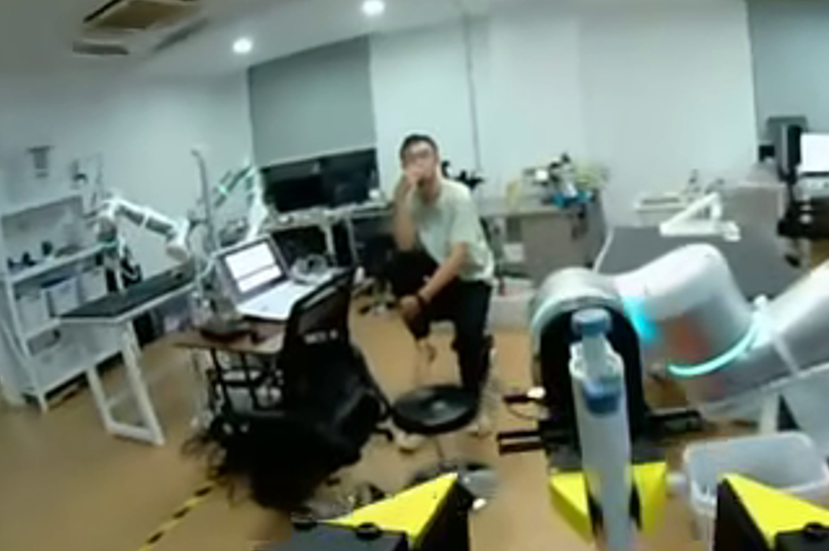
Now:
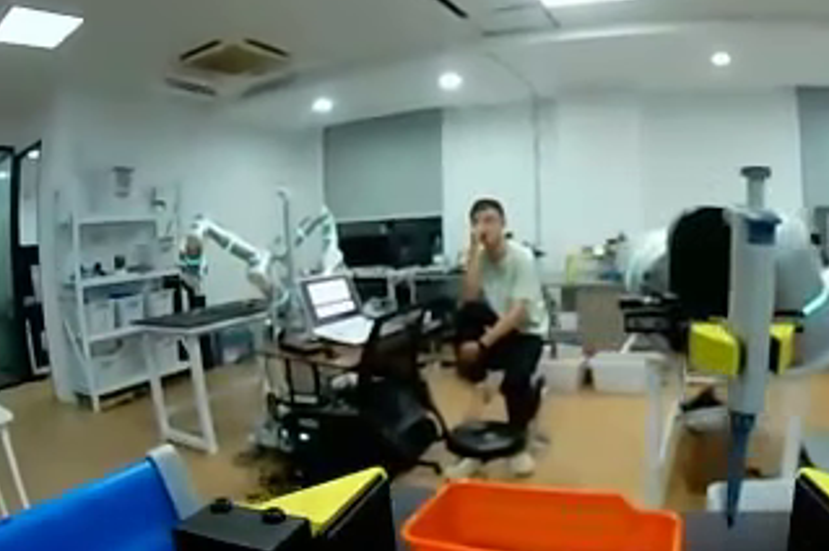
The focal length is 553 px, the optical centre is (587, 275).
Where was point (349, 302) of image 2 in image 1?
[274, 268]
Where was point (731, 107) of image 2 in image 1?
[676, 15]
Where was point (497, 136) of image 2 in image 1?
[428, 58]
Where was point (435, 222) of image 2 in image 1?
[369, 154]
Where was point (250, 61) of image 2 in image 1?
[159, 12]
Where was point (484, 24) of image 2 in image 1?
out of view
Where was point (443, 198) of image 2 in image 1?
[375, 129]
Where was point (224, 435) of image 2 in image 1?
[168, 422]
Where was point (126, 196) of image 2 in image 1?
[45, 176]
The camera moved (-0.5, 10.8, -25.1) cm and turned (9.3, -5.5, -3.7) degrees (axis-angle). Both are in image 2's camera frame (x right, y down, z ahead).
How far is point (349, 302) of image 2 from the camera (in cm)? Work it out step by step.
Match in image 1: (274, 268)
Lens distortion: too large to triangulate
Estimated depth ≈ 236.9 cm
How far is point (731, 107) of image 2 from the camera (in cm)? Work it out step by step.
Match in image 1: (676, 15)
Lens distortion: too large to triangulate
Estimated depth ≈ 513.8 cm
